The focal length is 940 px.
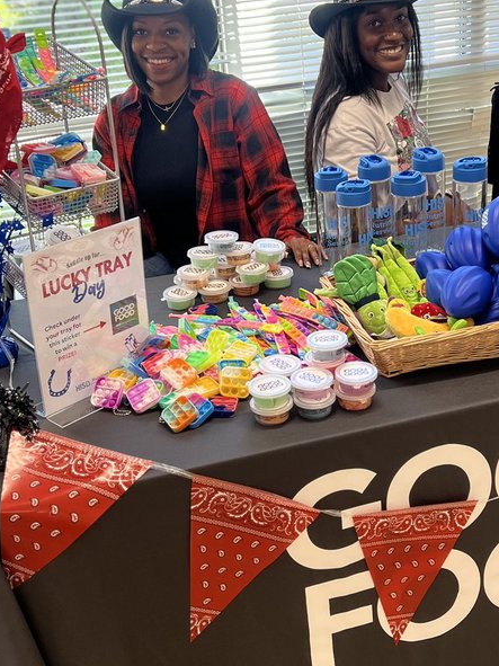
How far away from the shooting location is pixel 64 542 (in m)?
1.47

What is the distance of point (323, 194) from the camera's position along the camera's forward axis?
80.8 inches

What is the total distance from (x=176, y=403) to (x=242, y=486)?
0.19m

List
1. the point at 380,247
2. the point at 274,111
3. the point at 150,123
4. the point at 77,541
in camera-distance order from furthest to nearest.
the point at 274,111, the point at 150,123, the point at 380,247, the point at 77,541

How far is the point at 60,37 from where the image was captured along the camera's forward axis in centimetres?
310

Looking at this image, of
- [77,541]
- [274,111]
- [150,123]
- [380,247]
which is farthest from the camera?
[274,111]

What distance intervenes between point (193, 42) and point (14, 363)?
4.07 ft

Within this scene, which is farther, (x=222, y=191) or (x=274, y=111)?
(x=274, y=111)

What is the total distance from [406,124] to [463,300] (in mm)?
878

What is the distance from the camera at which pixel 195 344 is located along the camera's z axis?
1.81 metres

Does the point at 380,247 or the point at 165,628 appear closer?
the point at 165,628

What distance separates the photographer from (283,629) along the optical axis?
1.65 metres

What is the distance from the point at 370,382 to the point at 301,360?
0.57ft

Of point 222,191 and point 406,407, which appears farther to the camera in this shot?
point 222,191

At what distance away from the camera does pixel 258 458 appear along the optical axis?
4.94 feet

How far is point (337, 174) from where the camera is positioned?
2.02 m

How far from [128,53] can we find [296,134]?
0.89m

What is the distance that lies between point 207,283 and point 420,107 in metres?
1.80

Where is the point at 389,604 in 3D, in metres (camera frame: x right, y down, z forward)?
(0.25, 0.48, 1.69)

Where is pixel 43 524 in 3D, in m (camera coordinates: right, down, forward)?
(-0.31, 0.28, 1.45)

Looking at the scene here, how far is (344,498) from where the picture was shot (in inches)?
62.2

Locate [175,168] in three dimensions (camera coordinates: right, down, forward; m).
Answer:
(-0.21, -0.48, 2.72)

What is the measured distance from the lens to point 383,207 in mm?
2047
